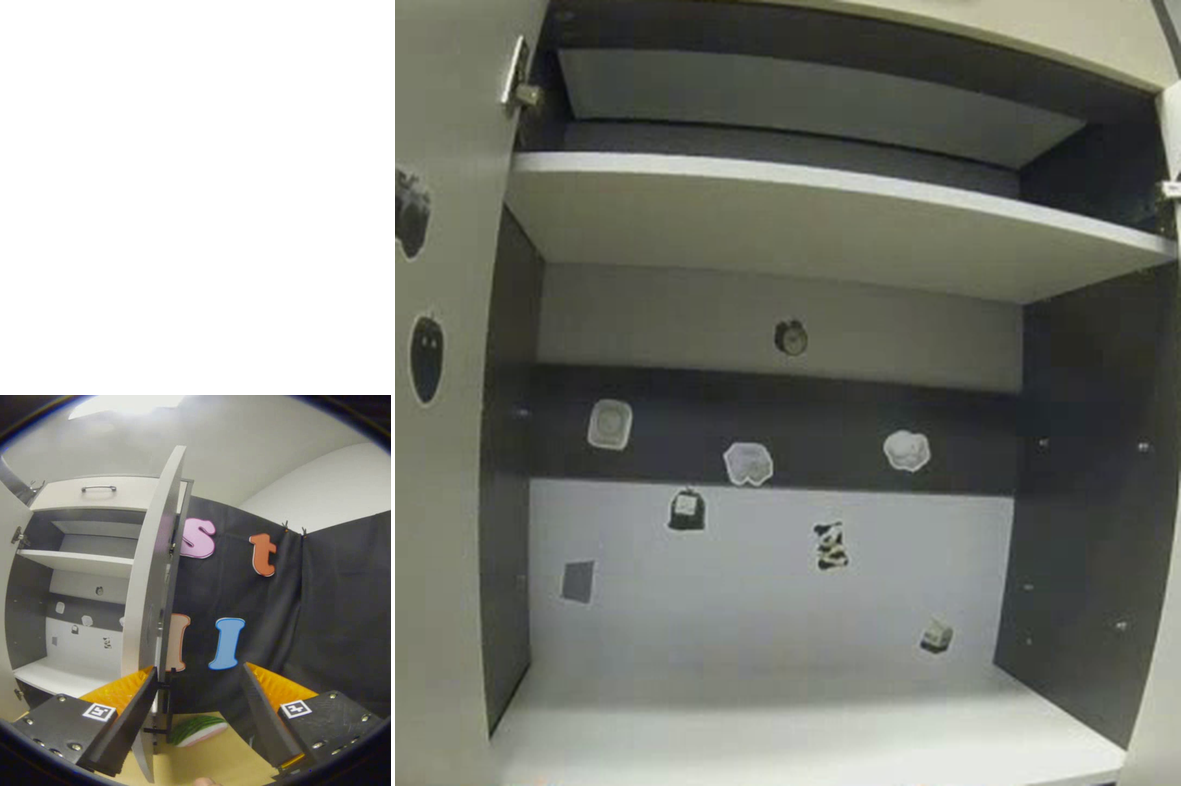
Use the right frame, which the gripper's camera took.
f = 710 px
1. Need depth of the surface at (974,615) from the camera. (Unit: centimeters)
65.2
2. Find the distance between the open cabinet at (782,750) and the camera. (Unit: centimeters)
42.9
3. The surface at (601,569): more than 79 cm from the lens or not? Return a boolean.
false
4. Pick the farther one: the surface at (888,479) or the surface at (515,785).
surface at (888,479)
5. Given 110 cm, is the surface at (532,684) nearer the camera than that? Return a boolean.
true
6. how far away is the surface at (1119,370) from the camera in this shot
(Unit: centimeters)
52.0
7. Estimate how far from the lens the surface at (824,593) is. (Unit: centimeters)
63.3
